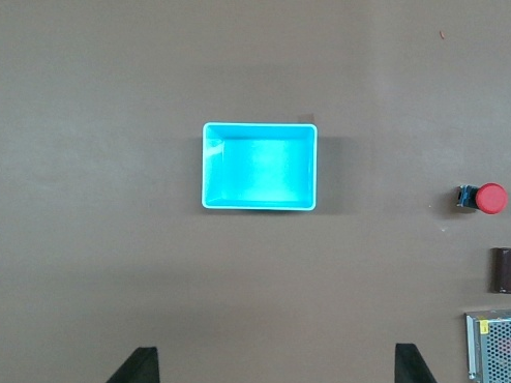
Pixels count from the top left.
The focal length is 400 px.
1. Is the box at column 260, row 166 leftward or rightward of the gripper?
It's left for the box at column 260, row 166.
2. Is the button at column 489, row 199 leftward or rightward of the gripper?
It's right for the button at column 489, row 199.
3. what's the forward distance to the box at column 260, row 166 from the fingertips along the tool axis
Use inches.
Estimated 16.6 inches.
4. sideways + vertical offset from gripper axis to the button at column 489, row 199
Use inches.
Move the gripper 9.5 inches to the right and 1.5 inches up.
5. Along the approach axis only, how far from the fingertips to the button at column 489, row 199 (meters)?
0.342 meters ahead.
